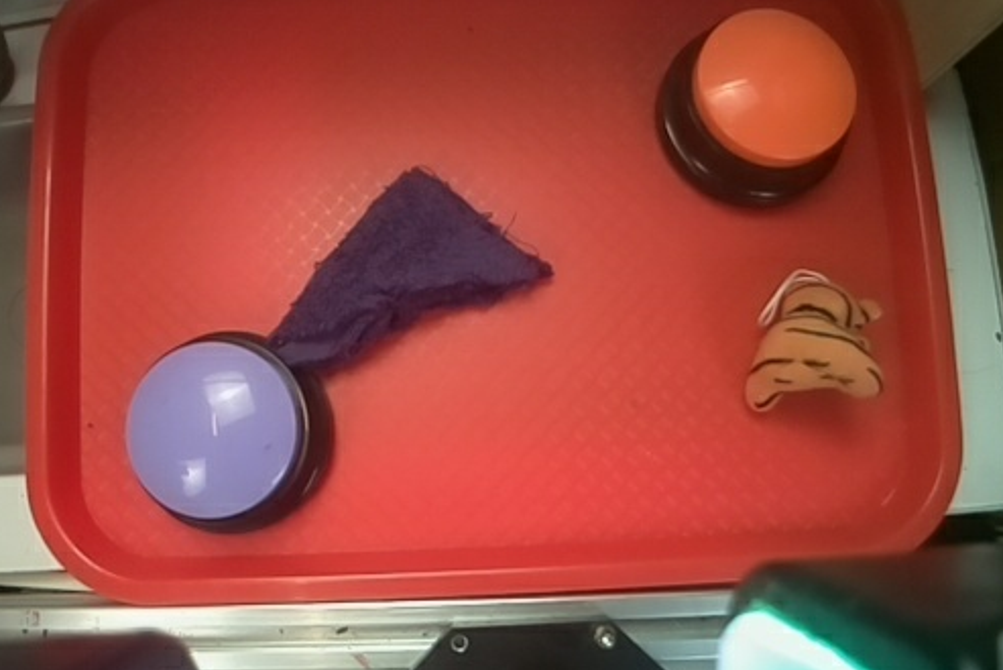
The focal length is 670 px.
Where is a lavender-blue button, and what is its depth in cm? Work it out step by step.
Location: (222, 428)
Endpoints: (200, 341), (237, 525)
Apparent size = √((237 - 200)² + (525 - 341)²) = 188 px
Actual size ≈ 7.6 cm
Depth = focal length × actual size / apparent size = 670 × 7.6 / 188 = 27.1 cm
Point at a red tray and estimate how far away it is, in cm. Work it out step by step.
Location: (627, 485)
Endpoints: (30, 276), (943, 248)
Apparent size = √((943 - 30)² + (276 - 248)²) = 913 px
Actual size ≈ 41.2 cm
Depth = focal length × actual size / apparent size = 670 × 41.2 / 913 = 30.2 cm
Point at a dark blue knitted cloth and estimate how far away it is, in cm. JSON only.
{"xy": [397, 284], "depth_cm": 28.1}
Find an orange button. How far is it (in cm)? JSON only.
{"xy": [772, 96], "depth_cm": 27.2}
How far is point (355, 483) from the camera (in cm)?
29.6
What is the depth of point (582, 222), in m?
0.305
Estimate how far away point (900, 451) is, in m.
0.301
